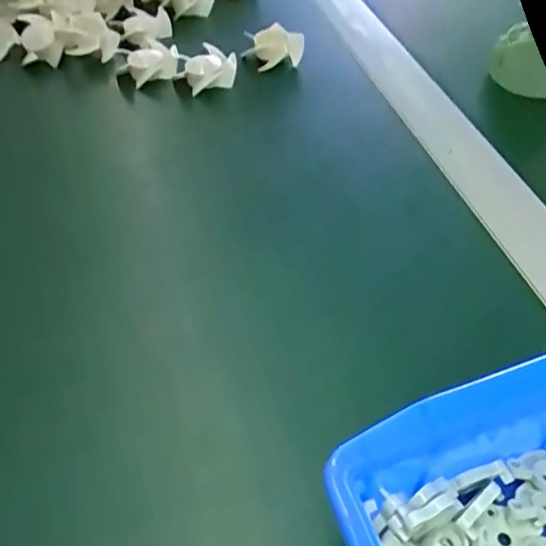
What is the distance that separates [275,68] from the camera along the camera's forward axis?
1.298ft

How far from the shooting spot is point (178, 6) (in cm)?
42.2

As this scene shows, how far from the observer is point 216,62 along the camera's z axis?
379 millimetres

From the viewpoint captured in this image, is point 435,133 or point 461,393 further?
point 435,133

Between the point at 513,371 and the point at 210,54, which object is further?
the point at 210,54

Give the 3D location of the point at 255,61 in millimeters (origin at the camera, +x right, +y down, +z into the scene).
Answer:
(-12, -149, 400)

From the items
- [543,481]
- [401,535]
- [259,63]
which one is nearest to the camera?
[401,535]

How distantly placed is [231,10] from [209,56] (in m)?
0.071

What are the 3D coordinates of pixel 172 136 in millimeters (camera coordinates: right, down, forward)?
(-68, -92, 387)

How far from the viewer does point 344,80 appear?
402 mm

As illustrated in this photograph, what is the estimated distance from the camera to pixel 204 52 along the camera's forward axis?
38.6 centimetres

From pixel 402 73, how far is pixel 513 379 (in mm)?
277

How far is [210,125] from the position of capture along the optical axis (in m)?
0.385

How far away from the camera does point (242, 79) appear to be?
0.390 metres

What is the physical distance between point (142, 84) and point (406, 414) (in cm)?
30.3

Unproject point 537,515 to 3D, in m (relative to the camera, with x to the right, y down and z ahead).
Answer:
(0.095, 0.087, 0.205)

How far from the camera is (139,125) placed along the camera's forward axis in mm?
388

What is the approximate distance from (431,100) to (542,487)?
0.860 ft

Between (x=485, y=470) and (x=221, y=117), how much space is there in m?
0.278

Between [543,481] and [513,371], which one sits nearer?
[513,371]

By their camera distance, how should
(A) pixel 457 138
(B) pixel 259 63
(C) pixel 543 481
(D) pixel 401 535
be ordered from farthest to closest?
(B) pixel 259 63, (A) pixel 457 138, (C) pixel 543 481, (D) pixel 401 535

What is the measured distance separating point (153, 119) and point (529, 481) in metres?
0.310

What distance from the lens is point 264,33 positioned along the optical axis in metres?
0.390
